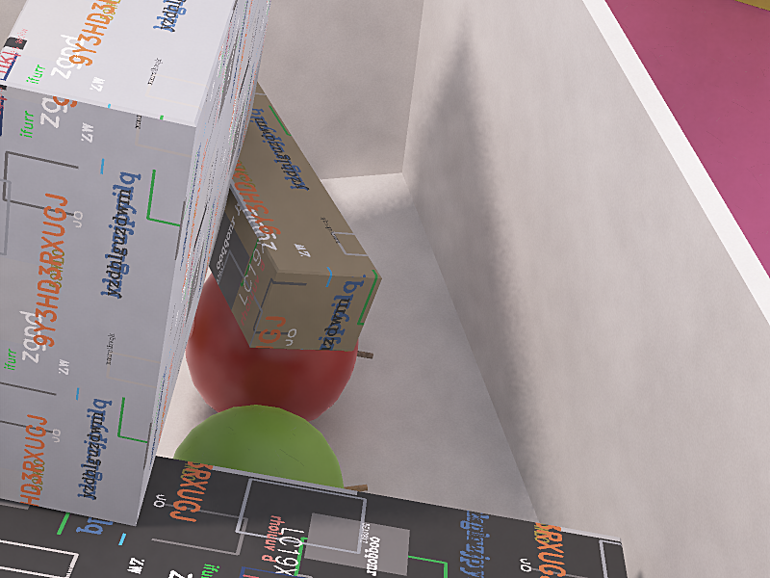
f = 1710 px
What's the z-distance of point (407, 567) from the camera? [cm] Tell me briefly.

Roughly 54.4 cm.

Hey, which is nearer the camera, point (413, 275) or point (530, 405)? Tell me briefly.

Point (530, 405).

How far is point (448, 197) located from point (407, 567)? [cm] Answer in a sentence.

They're about 28.6 cm apart.

Determine the distance from point (530, 405) to point (546, 535). [cm] Tell me briefly.

About 13.3 cm.

Which is closer to the camera if you compare point (65, 124) and point (351, 476)? Tell me briefly.

Looks like point (65, 124).

Give the 3D distance separating point (65, 124) and point (413, 275). [cm] Tell me briefly.

approx 39.1 cm

Which of point (546, 535) or point (448, 197) is the shorter distance from the camera? Answer in a sentence.

Point (546, 535) is closer.

